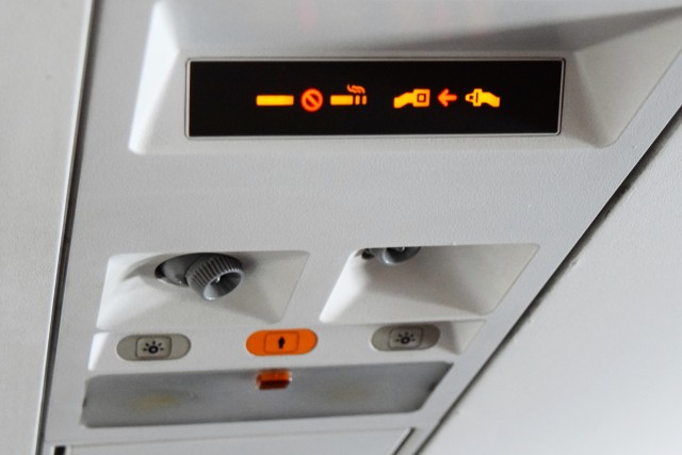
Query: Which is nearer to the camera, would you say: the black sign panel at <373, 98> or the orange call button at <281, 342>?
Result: the black sign panel
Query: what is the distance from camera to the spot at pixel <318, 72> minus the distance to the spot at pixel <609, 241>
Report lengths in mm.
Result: -116 millimeters
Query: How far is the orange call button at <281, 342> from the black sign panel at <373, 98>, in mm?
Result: 200 millimeters
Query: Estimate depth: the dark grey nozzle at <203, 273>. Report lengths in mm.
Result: 821 millimeters
